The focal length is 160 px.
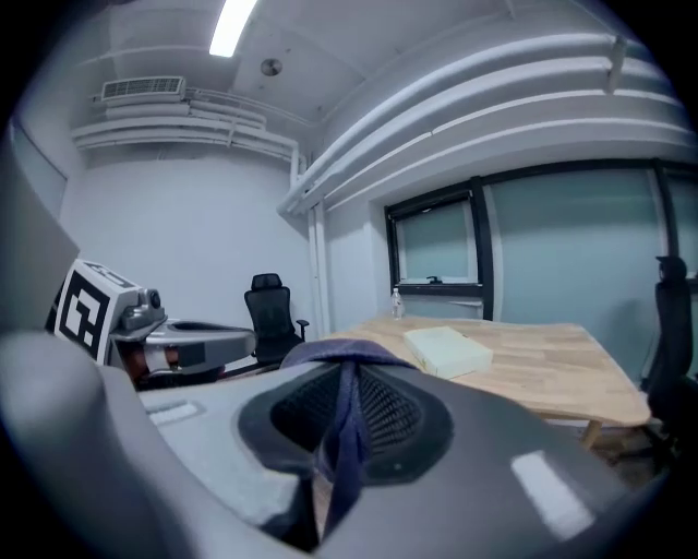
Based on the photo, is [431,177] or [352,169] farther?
[352,169]

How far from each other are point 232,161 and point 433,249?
264.9 cm

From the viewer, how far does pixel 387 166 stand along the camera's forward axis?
1.286 meters

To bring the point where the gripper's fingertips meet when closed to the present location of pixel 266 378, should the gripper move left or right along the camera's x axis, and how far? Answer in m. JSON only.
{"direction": "left", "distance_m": 0.034}

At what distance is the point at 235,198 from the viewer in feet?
5.480

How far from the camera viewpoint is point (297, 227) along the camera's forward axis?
2263 millimetres

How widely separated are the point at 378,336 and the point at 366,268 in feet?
2.855

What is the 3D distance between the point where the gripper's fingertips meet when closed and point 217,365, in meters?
0.110

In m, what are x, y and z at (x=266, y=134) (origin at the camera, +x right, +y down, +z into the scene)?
(-0.991, -1.723, 1.452)

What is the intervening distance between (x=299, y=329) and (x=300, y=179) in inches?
73.59

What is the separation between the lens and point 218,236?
5.153ft

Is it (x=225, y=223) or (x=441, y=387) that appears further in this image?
(x=225, y=223)

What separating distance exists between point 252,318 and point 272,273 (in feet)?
1.854

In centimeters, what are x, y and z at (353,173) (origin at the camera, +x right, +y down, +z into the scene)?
(3.5, -95.4, 132.2)

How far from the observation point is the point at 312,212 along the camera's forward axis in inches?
78.09

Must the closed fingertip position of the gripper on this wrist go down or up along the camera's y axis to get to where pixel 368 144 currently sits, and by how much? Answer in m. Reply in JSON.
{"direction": "up", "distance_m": 1.080}

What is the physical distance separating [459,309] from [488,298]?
297 millimetres

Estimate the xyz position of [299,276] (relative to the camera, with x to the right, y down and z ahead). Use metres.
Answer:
(-0.711, -0.040, 2.250)

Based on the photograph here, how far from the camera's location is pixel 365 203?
159.1 cm

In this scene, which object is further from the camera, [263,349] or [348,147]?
[263,349]

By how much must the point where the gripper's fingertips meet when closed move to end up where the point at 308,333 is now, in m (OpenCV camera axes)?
(-0.602, 0.731, 2.182)

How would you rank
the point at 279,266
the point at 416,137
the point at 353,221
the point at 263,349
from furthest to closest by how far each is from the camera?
1. the point at 279,266
2. the point at 353,221
3. the point at 263,349
4. the point at 416,137

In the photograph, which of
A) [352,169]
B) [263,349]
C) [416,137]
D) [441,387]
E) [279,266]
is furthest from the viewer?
[279,266]

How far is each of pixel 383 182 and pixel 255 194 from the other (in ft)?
5.341

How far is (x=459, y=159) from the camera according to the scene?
881 mm

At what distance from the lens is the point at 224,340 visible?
0.385 ft

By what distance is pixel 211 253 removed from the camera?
4.974 feet
